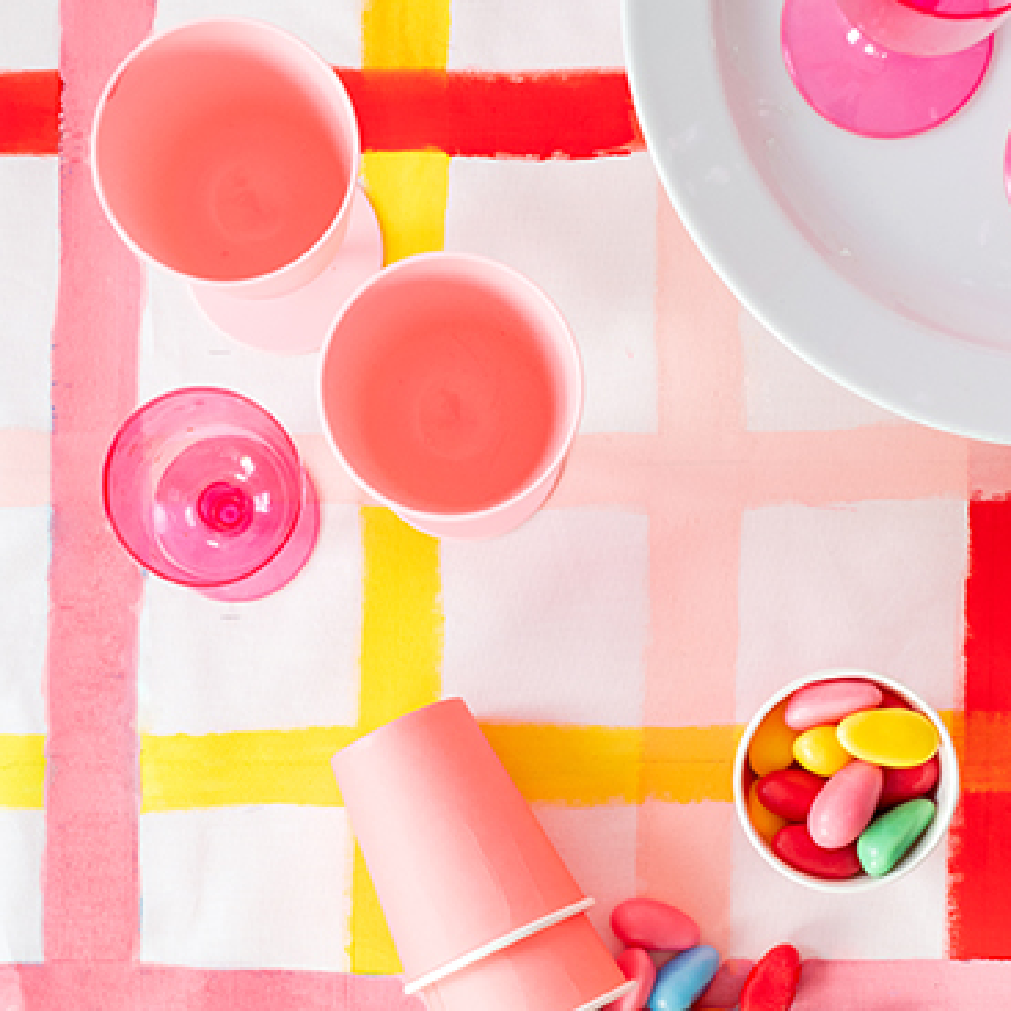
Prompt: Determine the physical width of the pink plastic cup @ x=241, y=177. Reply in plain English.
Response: The pink plastic cup @ x=241, y=177 has a width of 8.6cm.

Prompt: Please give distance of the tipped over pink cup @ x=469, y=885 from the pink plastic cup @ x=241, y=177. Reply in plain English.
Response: The Euclidean distance from the tipped over pink cup @ x=469, y=885 to the pink plastic cup @ x=241, y=177 measures 24.7cm.

